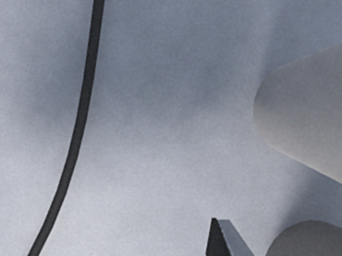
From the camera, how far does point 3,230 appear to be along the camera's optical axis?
0.125 metres

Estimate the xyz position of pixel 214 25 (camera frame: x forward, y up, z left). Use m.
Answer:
(0.140, 0.053, -0.021)

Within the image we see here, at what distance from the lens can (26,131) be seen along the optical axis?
0.402 ft

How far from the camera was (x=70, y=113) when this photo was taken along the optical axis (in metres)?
0.127

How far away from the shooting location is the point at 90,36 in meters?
0.121

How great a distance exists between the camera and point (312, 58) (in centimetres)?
11.6

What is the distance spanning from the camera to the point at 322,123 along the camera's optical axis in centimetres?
9.6

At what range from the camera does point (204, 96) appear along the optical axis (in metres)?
0.143

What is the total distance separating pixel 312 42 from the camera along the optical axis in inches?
6.05

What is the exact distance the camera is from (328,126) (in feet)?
0.307
